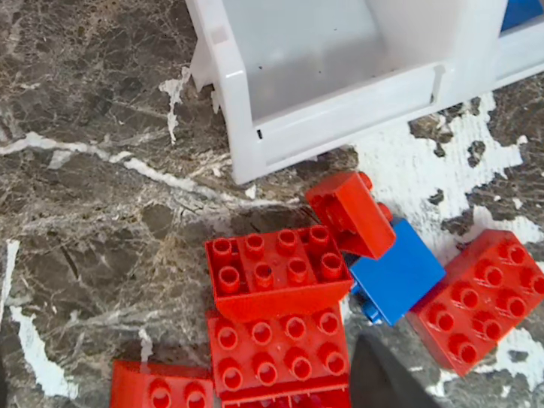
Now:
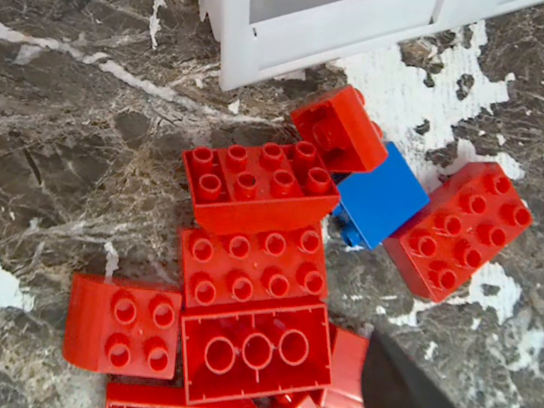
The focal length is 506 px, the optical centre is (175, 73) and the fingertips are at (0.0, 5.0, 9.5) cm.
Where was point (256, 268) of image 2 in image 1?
[279, 352]
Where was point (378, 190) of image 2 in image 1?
[390, 270]
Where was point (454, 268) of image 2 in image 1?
[474, 341]
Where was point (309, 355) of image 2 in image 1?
out of view
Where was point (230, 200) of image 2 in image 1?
[248, 291]
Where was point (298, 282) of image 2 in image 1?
[321, 362]
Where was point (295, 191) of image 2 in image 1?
[309, 278]
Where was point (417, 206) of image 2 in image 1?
[433, 280]
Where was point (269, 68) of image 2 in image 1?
[277, 162]
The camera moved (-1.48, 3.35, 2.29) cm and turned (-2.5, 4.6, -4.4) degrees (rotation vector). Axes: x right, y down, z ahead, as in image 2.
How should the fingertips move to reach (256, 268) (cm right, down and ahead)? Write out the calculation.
Same point in image 1: (279, 352)
Lens distortion: small, but non-square pixels can throw off triangulation
Depth ≈ 21.9 cm
Right of the camera ≈ 3.5 cm
Down from the camera ≈ 7.9 cm
From the fingertips = (right, down, depth) − fingertips = (3.5, 7.9, 21.9) − (0.0, 5.0, 9.5) = (3.5, 2.9, 12.4) cm
Would the fingertips close on that exact spot? no
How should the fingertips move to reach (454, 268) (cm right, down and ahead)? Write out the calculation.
Same point in image 1: (474, 341)
Lens distortion: small
With the camera's turn undone = (474, 341) rotated by (2.5, -4.6, 4.4) degrees = (397, 322)
Shift in x = 397 − 454 = -57 px
Pixels from centre = 397 − 175 = 222 px
Depth = (focal length × move right − pixels from centre × move ahead) ÷ shift = (506 × (-1.48) − 222 × 2.29) ÷ (-57) = (-748.88 − 508.38) ÷ (-57) = -1257.26 ÷ (-57) = 22.1 cm
Right of the camera ≈ 12.2 cm
Down from the camera ≈ 8.0 cm
From the fingertips = (right, down, depth) − fingertips = (12.2, 8.0, 22.1) − (0.0, 5.0, 9.5) = (12.2, 3.0, 12.6) cm
Would the fingertips close on that exact spot? no
